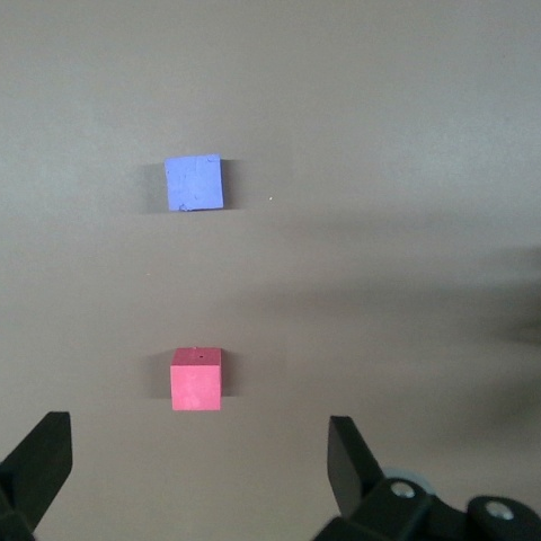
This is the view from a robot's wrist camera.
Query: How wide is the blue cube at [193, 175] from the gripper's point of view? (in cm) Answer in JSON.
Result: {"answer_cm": 5.9}
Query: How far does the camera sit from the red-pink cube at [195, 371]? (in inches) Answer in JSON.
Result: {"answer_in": 20.9}
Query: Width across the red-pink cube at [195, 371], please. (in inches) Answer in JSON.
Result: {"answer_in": 2.3}
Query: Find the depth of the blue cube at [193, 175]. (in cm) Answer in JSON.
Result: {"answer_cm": 48.6}
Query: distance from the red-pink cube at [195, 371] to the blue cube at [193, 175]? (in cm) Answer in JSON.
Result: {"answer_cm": 23.2}
